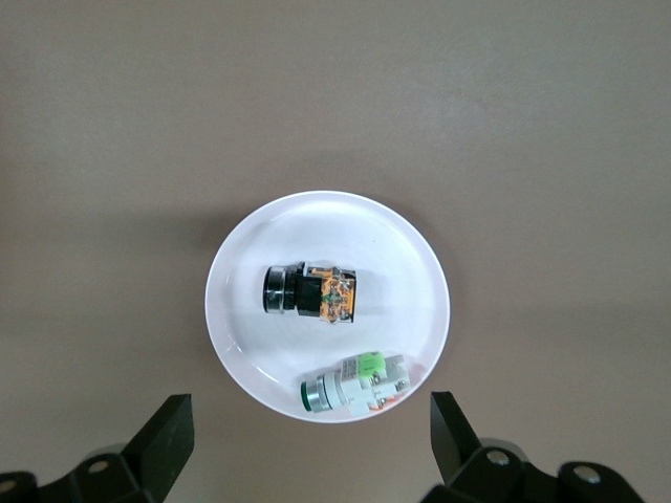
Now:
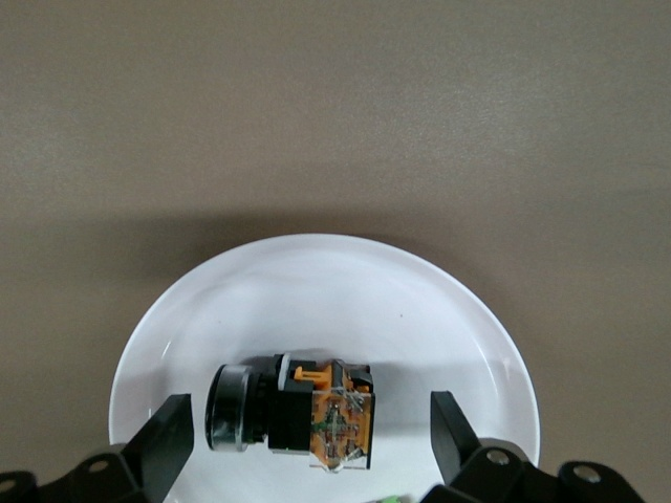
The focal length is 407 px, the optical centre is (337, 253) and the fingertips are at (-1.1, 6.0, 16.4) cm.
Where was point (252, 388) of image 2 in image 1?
[287, 278]
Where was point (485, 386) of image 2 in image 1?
[423, 286]
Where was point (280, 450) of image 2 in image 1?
[303, 311]
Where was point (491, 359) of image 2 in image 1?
[426, 270]
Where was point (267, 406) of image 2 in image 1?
[297, 286]
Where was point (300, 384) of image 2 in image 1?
[315, 275]
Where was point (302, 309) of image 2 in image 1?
[316, 236]
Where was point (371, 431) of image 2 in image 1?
[354, 301]
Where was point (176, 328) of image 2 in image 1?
[242, 247]
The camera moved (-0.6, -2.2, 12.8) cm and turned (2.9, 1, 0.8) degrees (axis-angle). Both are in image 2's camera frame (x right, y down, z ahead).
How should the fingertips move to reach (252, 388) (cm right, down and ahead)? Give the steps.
In image 1: (287, 278)
Lens distortion: small
Without the rotation = (287, 278) rotated by (-2.9, -1, -0.8) degrees = (280, 300)
Parallax in y = 300 − 388 = -88 px
Pixels from centre = 300 − 253 = 47 px
Depth = (focal length × move down − pixels from centre × move ahead) / parallax = (407 × (-2.2) − 47 × 12.8) / (-88) = (-895.4 − 601.6) / (-88) = -1497 / (-88) = 17.0 cm
Right of the camera = (x − centre x) × depth / focal length = (252 − 337) × 17.0 / 407 = -3.6 cm
Down from the camera = (y − centre y) × depth / focal length = (388 − 253) × 17.0 / 407 = 5.6 cm
From the fingertips = (right, down, depth) − fingertips = (-3.6, 5.6, 17.0) − (-1.1, 6.0, 16.4) = (-2.5, -0.4, 0.6) cm
Is that point where the fingertips would close? maybe
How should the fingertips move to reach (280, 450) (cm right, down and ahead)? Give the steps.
In image 1: (303, 311)
Lens distortion: small
Without the rotation = (303, 311) rotated by (-2.9, -1, -0.8) degrees = (296, 333)
Parallax in y = 333 − 450 = -117 px
Pixels from centre = 333 − 253 = 80 px
Depth = (focal length × move down − pixels from centre × move ahead) / parallax = (407 × (-2.2) − 80 × 12.8) / (-117) = (-895.4 − 1024) / (-117) = -1919.4 / (-117) = 16.4 cm
Right of the camera = (x − centre x) × depth / focal length = (280 − 337) × 16.4 / 407 = -2.3 cm
Down from the camera = (y − centre y) × depth / focal length = (450 − 253) × 16.4 / 407 = 7.9 cm
From the fingertips = (right, down, depth) − fingertips = (-2.3, 7.9, 16.4) − (-1.1, 6.0, 16.4) = (-1.2, 1.9, 0.0) cm
Is that point where the fingertips would close? no
